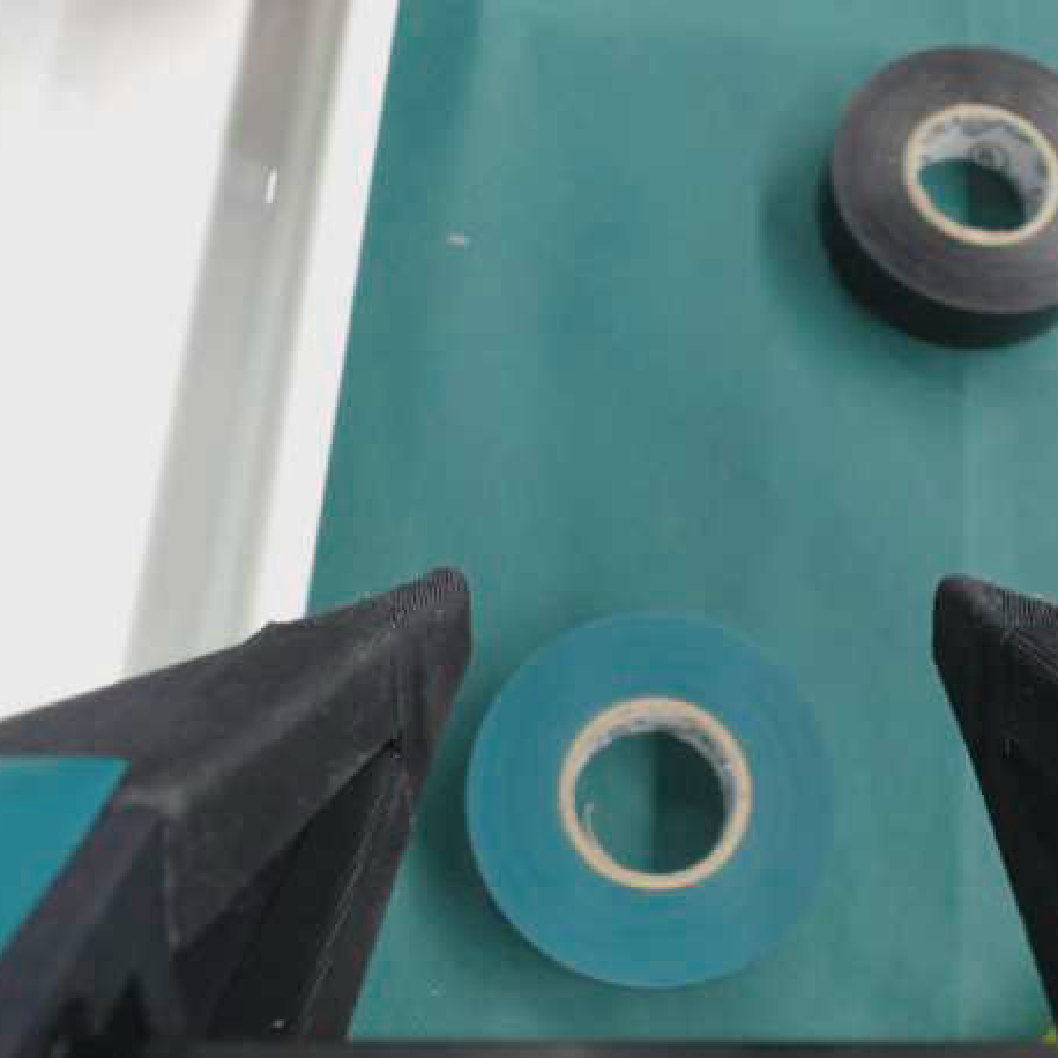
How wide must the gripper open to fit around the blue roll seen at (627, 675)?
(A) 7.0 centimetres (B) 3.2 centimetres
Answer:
A
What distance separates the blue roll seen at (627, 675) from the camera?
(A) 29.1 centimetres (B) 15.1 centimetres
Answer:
A
